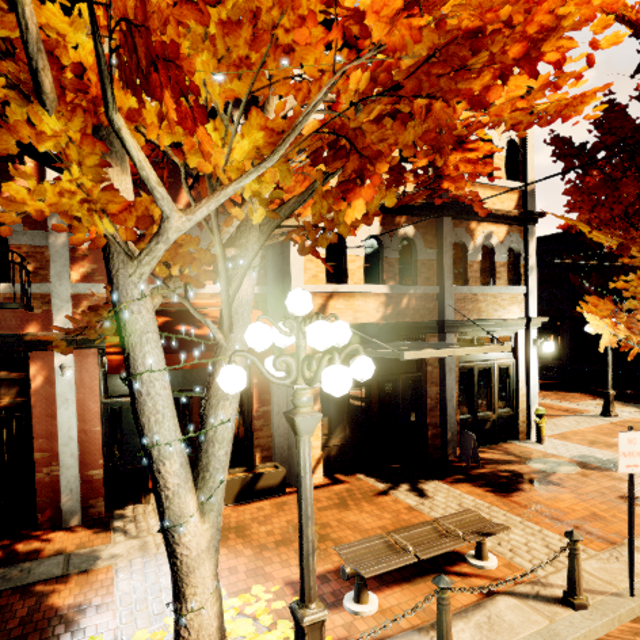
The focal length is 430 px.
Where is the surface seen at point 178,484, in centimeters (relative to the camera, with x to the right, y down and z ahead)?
(-127, 148, 377)

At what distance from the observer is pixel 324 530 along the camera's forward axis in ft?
23.1

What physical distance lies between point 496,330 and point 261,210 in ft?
31.3

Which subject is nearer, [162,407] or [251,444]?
[162,407]

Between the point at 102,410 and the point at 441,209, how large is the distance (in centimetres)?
865

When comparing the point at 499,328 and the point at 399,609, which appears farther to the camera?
the point at 499,328

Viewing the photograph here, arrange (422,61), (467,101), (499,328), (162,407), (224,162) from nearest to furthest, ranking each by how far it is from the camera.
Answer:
(467,101) → (422,61) → (224,162) → (162,407) → (499,328)

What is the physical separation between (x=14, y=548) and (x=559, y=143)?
43.3ft

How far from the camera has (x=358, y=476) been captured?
949 centimetres

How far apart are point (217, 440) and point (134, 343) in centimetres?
125

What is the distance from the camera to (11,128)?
279 cm

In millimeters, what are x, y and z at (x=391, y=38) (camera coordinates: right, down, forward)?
(466, -1850, 2968)

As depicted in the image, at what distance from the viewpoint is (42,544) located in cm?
671

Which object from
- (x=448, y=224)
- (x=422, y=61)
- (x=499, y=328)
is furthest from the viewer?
(x=499, y=328)

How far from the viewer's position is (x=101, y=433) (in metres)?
7.74

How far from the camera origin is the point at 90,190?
125 inches

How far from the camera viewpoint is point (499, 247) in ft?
38.6

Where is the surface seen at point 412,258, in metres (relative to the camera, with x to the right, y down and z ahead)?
(2.25, -1.47, 10.74)

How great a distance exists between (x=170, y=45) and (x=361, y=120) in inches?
57.2

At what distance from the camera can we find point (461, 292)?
434 inches

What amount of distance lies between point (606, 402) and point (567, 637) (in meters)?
12.4

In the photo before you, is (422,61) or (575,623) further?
(575,623)

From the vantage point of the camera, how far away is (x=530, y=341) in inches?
474
